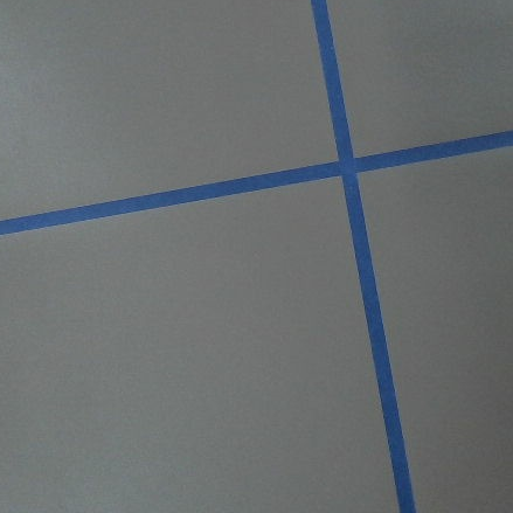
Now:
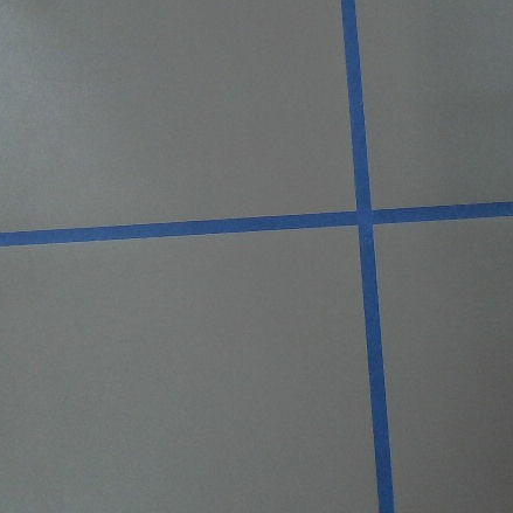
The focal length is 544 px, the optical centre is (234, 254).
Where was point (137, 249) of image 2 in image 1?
[117, 226]
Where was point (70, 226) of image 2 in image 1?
[46, 210]
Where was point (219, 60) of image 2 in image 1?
[179, 19]
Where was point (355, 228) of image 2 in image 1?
[339, 179]
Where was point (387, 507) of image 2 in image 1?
[399, 457]
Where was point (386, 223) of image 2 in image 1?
[369, 170]
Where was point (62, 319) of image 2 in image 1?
[49, 306]
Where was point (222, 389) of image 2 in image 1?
[221, 358]
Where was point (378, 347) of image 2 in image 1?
[374, 298]
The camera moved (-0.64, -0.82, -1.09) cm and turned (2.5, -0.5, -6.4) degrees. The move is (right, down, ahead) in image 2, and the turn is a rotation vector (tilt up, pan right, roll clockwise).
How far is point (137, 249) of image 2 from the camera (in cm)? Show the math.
Same point in image 1: (117, 226)
Lens distortion: small
Without the rotation = (117, 226) rotated by (-2.5, 0.5, 6.4) degrees = (125, 237)
Parallax in x = 125 - 137 = -12 px
Pixels from centre = 125 - 234 = -109 px
Depth = (focal length × move right - pixels from centre × move ahead) / parallax = (544 × (-0.64) - (-109) × (-1.09)) / (-12) = (-348.16 - 118.81) / (-12) = -466.97 / (-12) = 38.9 cm
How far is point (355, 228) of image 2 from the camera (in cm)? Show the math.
Same point in image 1: (339, 179)
Lens distortion: small
Without the rotation = (339, 179) rotated by (-2.5, 0.5, 6.4) degrees = (350, 215)
Parallax in y = 215 - 228 = -13 px
Pixels from centre = 215 - 254 = -39 px
Depth = (focal length × move down - pixels from centre × move ahead) / parallax = (544 × (-0.82) - (-39) × (-1.09)) / (-13) = (-446.08 - 42.51) / (-13) = -488.59 / (-13) = 37.6 cm
